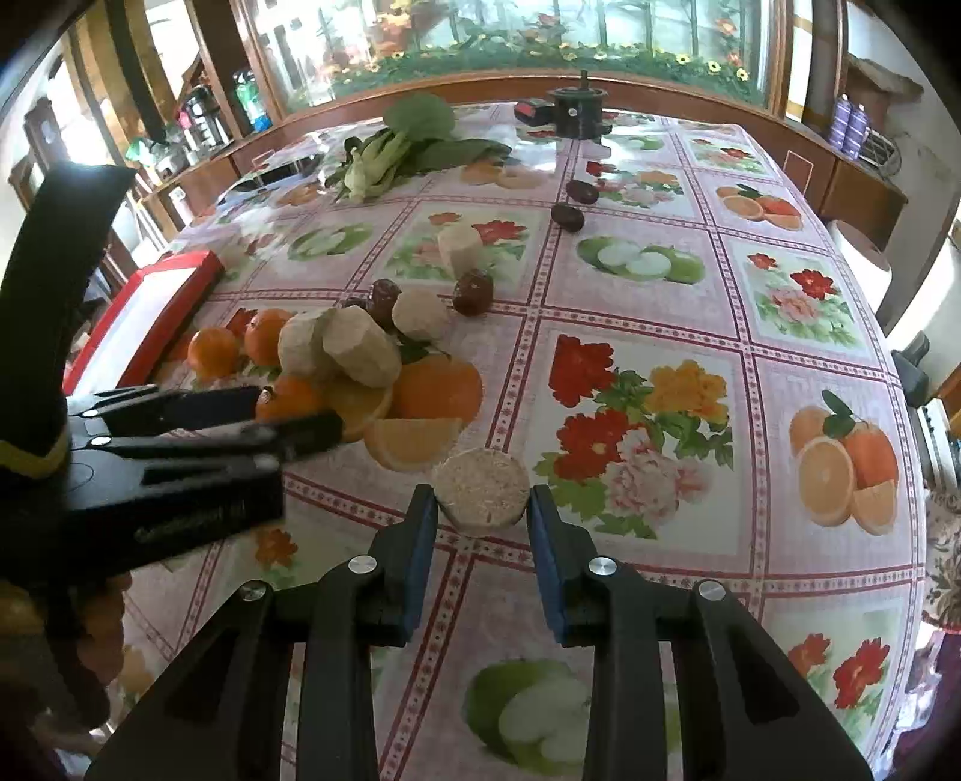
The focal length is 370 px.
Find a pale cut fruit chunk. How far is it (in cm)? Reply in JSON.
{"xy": [355, 340], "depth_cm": 15.5}
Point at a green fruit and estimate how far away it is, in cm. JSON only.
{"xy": [498, 682], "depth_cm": 10.4}
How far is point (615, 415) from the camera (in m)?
0.154
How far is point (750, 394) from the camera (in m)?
0.145
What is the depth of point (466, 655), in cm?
11.2
